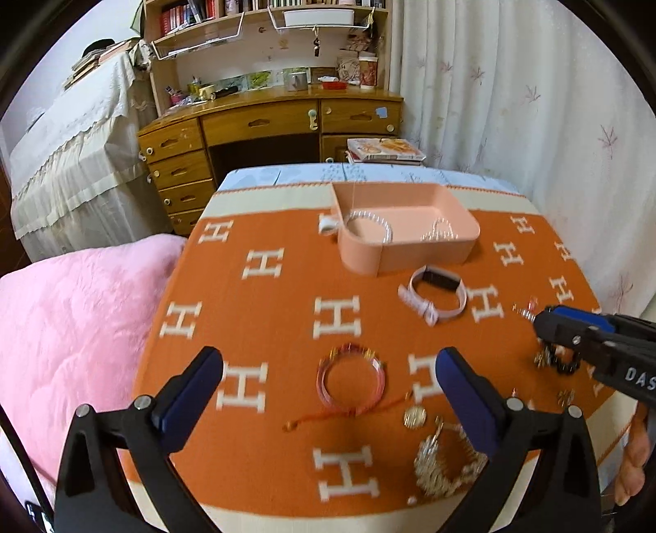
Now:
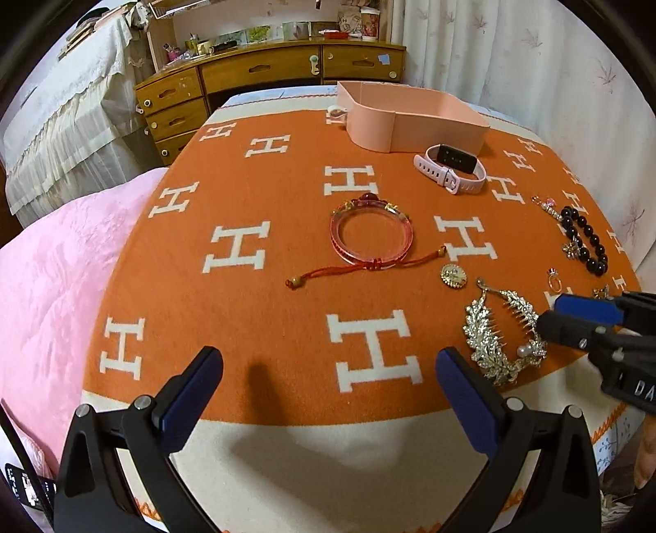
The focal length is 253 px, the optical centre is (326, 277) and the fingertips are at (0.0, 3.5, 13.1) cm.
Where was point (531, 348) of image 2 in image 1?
[472, 470]
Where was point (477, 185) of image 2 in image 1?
[456, 313]
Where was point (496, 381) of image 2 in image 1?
[434, 496]
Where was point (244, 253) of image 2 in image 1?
[248, 395]
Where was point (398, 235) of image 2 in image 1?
[373, 383]
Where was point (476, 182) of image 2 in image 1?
[455, 311]
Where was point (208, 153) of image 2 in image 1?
[207, 263]
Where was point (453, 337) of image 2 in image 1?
[406, 466]
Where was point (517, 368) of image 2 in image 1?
[456, 484]
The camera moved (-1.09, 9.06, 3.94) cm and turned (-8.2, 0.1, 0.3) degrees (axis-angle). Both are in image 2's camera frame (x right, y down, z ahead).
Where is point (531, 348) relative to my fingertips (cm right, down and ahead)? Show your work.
In image 1: (472, 470)
Lens distortion: noticeable, but triangulation still works here
With the camera's turn undone = (472, 470) rotated by (8.2, -0.1, -0.3) degrees = (459, 417)
Parallax in x = 459 - 531 = -72 px
Pixels from centre = 459 - 326 = 133 px
Depth = (focal length * move right - pixels from centre * move ahead) / parallax = (253 * (-1.09) - 133 * 3.94) / (-72) = (-275.77 - 524.02) / (-72) = -799.79 / (-72) = 11.1 cm
Right of the camera: about 12.5 cm
Down from the camera: about 4.3 cm
From the fingertips = (right, down, depth) - fingertips = (12.5, 4.3, 11.1) - (0.0, 3.5, 13.1) = (12.5, 0.8, -2.0) cm
Between the fingers? no
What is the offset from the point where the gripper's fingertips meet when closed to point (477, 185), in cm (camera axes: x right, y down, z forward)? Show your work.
In image 1: (456, 313)
Lens distortion: too large to triangulate
Depth by eye: about 19.5 cm
Right of the camera: about 14.2 cm
Down from the camera: about -8.7 cm
From the fingertips = (right, down, depth) - fingertips = (14.2, -8.7, 19.5) - (0.0, 3.5, 13.1) = (14.2, -12.2, 6.4) cm
Between the fingers? no
